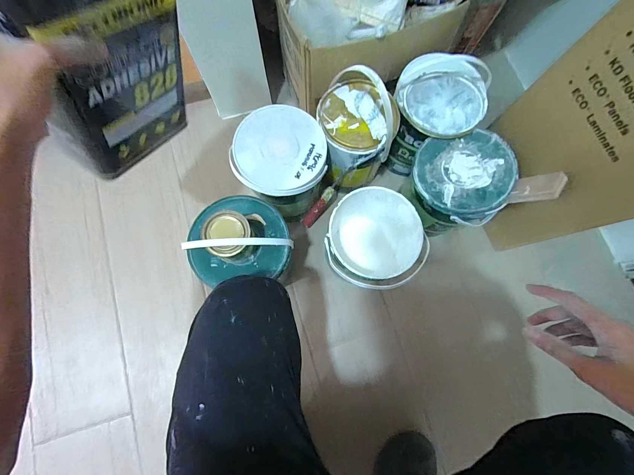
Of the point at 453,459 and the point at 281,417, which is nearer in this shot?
the point at 281,417

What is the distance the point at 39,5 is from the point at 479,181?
0.57 metres

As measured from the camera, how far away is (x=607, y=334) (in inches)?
10.50

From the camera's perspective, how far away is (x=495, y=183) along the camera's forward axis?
490 mm

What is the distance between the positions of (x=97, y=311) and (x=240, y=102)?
23.53 inches

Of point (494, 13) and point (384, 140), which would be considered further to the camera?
point (494, 13)

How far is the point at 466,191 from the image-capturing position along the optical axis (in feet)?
1.64

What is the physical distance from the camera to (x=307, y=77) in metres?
0.58

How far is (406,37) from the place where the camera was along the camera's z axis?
0.54 meters

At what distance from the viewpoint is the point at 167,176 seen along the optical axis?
724mm

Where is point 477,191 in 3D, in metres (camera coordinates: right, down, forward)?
(0.278, -0.079, 0.495)

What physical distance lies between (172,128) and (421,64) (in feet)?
1.55

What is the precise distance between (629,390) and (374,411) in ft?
1.51

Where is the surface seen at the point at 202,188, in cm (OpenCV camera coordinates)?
(-29.1, -12.4, 72.2)

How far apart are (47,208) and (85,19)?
0.65m

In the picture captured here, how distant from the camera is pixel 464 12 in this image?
54.6 cm

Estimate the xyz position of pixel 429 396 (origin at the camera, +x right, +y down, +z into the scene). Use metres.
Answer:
(0.249, 0.353, 0.631)

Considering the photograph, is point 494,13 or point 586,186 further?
point 494,13

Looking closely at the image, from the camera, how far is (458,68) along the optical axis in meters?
0.56

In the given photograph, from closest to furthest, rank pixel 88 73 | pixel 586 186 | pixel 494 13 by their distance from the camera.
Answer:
pixel 88 73
pixel 586 186
pixel 494 13

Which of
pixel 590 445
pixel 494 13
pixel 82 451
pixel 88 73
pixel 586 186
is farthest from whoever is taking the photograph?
pixel 494 13

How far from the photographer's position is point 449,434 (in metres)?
0.61

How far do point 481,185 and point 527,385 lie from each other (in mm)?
465
